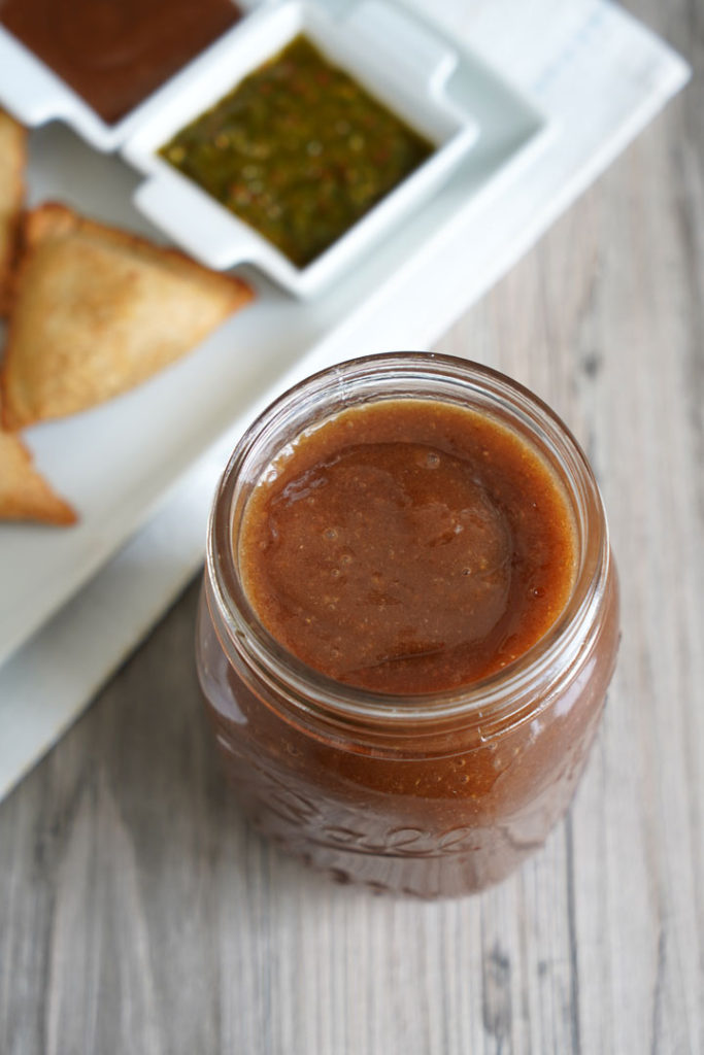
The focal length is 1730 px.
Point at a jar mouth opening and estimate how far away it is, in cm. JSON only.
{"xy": [375, 389], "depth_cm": 32.9}
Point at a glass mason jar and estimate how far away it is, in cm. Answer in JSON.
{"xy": [429, 745], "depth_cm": 30.5}
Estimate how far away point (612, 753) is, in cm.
41.0
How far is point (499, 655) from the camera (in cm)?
30.6
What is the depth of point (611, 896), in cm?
39.8
